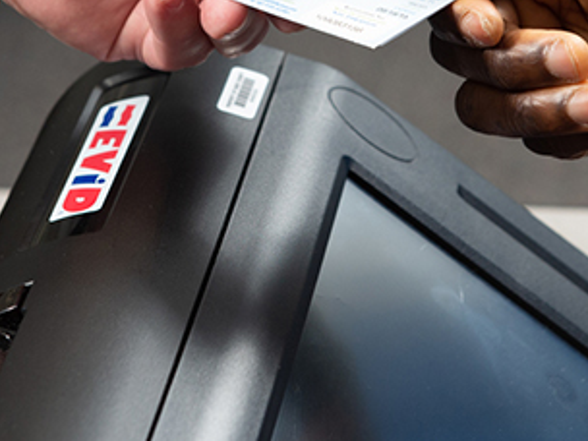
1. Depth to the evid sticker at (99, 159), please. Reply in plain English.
The distance from the camera to the evid sticker at (99, 159) is 469 millimeters.
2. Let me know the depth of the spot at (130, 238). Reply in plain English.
The spot at (130, 238) lies at roughly 441 millimeters from the camera.
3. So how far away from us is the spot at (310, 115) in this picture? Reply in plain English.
The distance between the lens and the spot at (310, 115) is 486 millimeters.
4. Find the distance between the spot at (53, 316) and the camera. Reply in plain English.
The distance between the lens and the spot at (53, 316) is 425 millimeters.
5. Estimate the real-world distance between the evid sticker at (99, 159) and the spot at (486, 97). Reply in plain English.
The distance of the evid sticker at (99, 159) from the spot at (486, 97) is about 128 millimeters.
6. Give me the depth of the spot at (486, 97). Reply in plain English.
The scene depth at the spot at (486, 97) is 531 millimeters.
